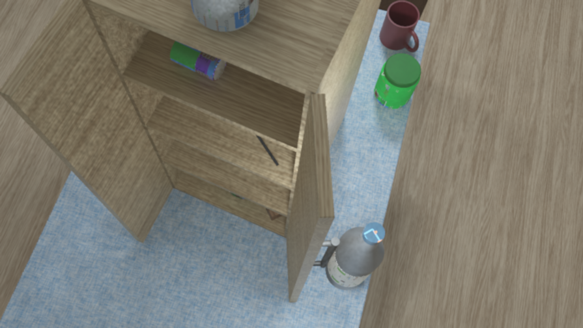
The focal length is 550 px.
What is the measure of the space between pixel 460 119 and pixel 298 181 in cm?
130.4

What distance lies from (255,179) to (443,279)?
0.950 metres

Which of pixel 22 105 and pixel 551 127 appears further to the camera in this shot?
pixel 551 127

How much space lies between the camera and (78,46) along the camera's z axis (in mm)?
572

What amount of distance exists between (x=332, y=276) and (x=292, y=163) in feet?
0.946

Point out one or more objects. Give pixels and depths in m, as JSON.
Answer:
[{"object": "battery", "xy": [197, 60], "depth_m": 0.658}, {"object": "mug", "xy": [397, 33], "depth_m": 1.184}, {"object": "bottle", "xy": [356, 256], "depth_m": 0.842}, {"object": "jar", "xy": [397, 81], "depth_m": 1.091}]

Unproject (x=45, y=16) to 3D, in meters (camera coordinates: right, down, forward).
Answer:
(-0.871, -0.523, 1.938)

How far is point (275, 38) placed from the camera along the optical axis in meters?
0.537

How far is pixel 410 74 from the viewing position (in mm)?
1098

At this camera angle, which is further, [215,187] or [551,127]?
[551,127]

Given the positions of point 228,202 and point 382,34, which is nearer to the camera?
point 228,202

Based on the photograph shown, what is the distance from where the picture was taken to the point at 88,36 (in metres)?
0.583

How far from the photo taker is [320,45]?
53.6 cm

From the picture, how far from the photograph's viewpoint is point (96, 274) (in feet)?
3.378

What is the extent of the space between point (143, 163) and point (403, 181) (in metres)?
1.077

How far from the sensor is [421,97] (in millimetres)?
1892

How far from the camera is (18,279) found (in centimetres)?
160.6

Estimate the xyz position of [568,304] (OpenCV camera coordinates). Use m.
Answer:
(0.842, 0.428, 1.657)
